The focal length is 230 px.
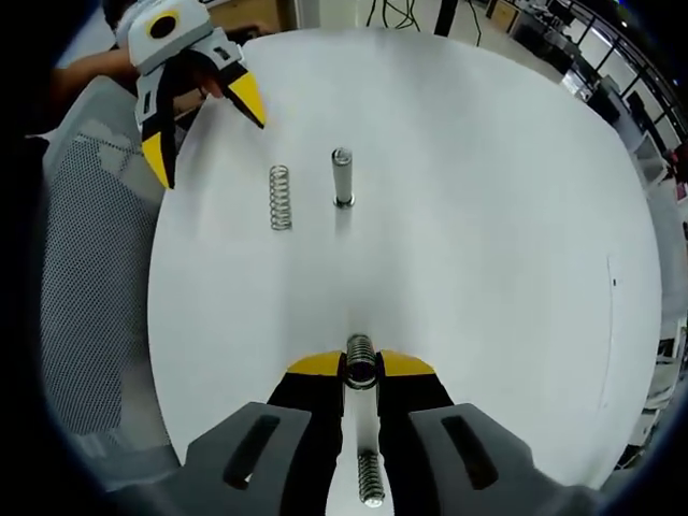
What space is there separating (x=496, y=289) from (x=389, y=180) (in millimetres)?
125

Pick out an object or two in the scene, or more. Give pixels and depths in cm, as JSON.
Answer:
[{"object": "spring", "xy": [362, 357], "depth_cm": 11.5}]

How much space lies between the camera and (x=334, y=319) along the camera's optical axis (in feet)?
0.494

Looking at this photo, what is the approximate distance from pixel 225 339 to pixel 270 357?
0.129 ft

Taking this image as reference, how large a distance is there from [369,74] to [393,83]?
3.4cm

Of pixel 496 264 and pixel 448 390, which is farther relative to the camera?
pixel 496 264

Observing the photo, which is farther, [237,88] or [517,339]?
[517,339]

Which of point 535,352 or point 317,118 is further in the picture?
point 317,118

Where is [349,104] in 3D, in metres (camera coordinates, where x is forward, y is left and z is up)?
(0.201, 0.002, 0.156)

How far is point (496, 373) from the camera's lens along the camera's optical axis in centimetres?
13.9

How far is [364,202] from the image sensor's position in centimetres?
17.2

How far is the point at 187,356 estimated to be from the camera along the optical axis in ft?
0.461

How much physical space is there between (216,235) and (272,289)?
70 millimetres

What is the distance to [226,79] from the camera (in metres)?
0.113

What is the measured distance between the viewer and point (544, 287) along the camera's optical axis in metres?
0.156

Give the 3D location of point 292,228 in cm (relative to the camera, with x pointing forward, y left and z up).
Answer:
(16.7, 4.5, 1.9)

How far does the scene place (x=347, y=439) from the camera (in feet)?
0.418

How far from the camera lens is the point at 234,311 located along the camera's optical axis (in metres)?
0.151
